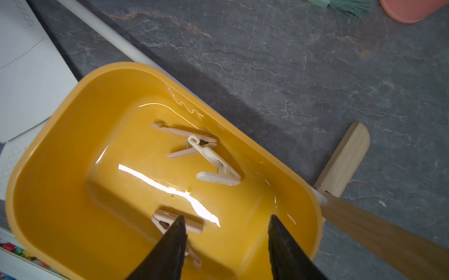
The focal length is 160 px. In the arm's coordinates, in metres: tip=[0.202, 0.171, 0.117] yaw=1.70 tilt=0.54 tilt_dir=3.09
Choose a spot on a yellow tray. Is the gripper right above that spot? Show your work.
Yellow tray: at (61, 109)
Where the gripper would land: (217, 185)
Gap right in the image ≈ -0.127 m
Gap up in the image ≈ 0.071 m
Image right, in the arm's axes = (cos(yaw), sin(yaw)) = (cos(1.70), sin(1.70)) = (-0.129, 0.992)
Image up, in the arm's axes = (-sin(yaw), cos(yaw)) = (-0.992, -0.129)
Move = gap right · image right + gap up · image up = -0.127 · (-0.129, 0.992) + 0.071 · (-0.992, -0.129) = (-0.054, -0.135) m
Goal = tip + move = (0.202, 0.171) + (-0.054, -0.135) = (0.148, 0.036) m
Distance to move = √((-0.054)² + (-0.135)²) = 0.145 m
Lined up (within 0.02 m)? 0.145 ≥ 0.02, so no
